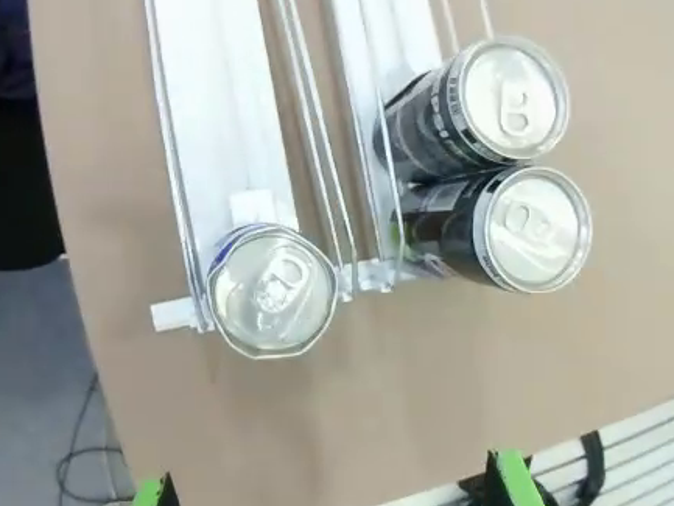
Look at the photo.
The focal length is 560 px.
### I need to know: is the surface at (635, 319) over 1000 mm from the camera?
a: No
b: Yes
a

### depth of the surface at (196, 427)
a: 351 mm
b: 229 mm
a

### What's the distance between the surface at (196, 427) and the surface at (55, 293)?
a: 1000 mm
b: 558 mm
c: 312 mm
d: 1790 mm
a

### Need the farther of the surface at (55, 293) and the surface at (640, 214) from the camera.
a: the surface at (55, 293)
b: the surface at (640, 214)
a

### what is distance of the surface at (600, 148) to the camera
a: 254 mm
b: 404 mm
b

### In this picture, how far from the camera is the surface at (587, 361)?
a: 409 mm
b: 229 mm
a

